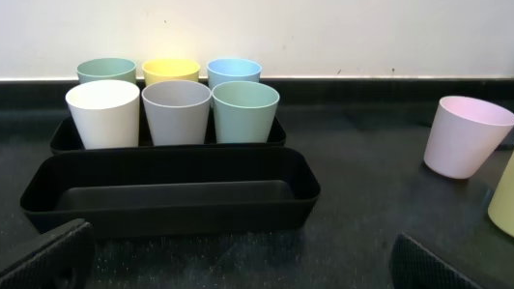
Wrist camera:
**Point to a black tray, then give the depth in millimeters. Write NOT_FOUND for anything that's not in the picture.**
(171,191), 345 mm

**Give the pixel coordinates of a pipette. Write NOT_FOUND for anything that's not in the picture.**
NOT_FOUND

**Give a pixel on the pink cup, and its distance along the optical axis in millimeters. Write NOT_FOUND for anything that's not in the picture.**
(467,135), 354 mm

